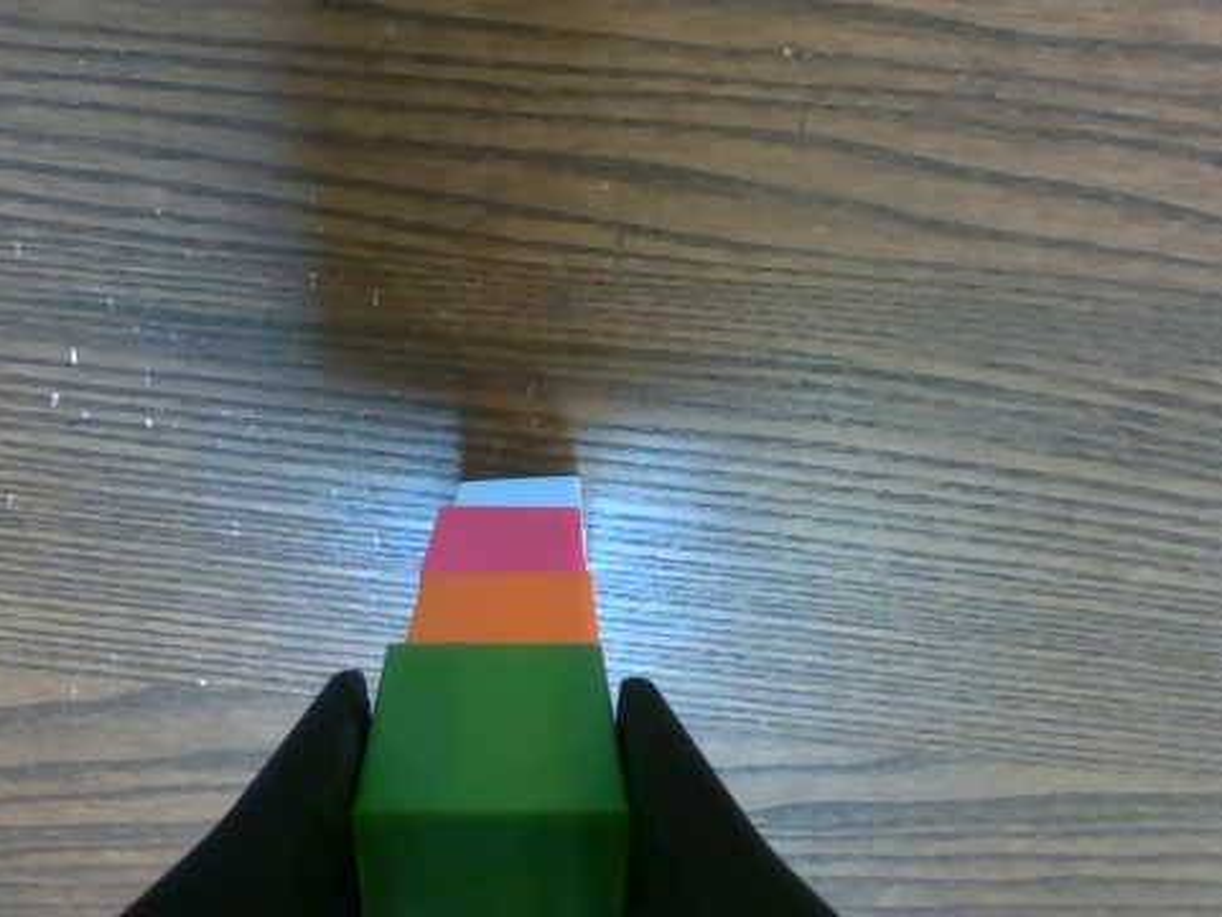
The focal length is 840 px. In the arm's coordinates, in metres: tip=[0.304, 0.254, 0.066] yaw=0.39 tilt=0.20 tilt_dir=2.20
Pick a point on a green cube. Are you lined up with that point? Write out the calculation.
Green cube: pixel (487, 742)
Spot straight below the gripper: (505, 723)
Error right in the image ≈ -0.001 m
Error up in the image ≈ 0.008 m (as if seen from straight overhead; perspective puts the point's pixel below the landing spot)
Image right, in the arm's axes = (cos(yaw), sin(yaw)) = (cos(0.39), sin(0.39)) = (0.925, 0.380)
Image up, in the arm's axes = (-sin(yaw), cos(yaw)) = (-0.380, 0.925)
Move = error right × image right + error up × image up = -0.001 × (0.925, 0.380) + 0.008 × (-0.380, 0.925) = (-0.004, 0.007) m
New position = tip + move = (0.304, 0.254) + (-0.004, 0.007) = (0.300, 0.261) m
Length of the move = √((-0.004)² + 0.007²) = 0.008 m
Lined up (within 0.02 m)? 0.008 < 0.02, so yes
